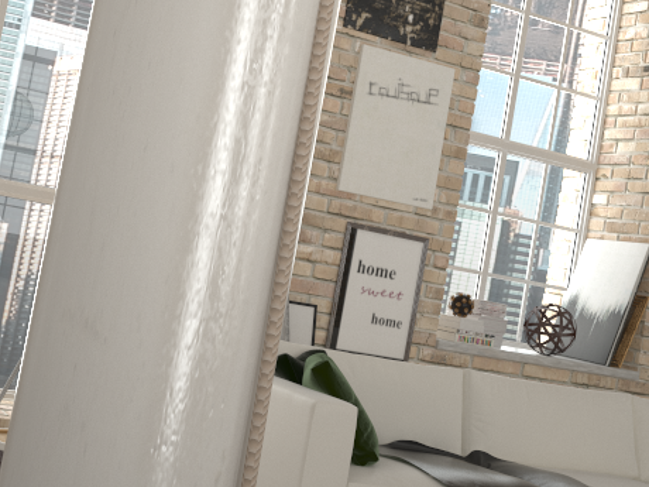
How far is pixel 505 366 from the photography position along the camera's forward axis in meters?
7.13

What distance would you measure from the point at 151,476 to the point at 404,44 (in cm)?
577

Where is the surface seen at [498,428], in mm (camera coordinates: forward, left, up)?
(5457, -742, -782)

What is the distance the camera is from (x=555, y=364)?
725 centimetres

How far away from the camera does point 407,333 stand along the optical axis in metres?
6.81

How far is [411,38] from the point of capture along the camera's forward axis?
6.72 metres

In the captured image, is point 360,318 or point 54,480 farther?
point 360,318

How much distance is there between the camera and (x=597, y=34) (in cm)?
817

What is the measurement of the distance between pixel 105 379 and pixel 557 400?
4758 millimetres

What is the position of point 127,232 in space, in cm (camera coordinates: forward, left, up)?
(111, 17, 1)

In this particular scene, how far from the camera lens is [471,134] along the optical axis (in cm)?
772

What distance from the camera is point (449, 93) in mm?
6824

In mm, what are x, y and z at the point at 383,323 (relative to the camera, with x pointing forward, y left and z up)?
(6742, -310, -422)

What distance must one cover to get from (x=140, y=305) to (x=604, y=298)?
6.86 metres

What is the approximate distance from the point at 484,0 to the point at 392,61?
708 millimetres

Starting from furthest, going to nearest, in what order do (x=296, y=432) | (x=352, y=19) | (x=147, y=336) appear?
1. (x=352, y=19)
2. (x=296, y=432)
3. (x=147, y=336)

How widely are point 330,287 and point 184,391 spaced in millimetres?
5480

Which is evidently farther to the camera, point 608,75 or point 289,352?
point 608,75

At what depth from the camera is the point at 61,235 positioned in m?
1.15

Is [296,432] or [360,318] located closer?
[296,432]

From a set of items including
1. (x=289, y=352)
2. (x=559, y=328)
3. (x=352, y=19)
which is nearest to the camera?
(x=289, y=352)

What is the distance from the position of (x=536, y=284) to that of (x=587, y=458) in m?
2.50

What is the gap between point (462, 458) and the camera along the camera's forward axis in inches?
211
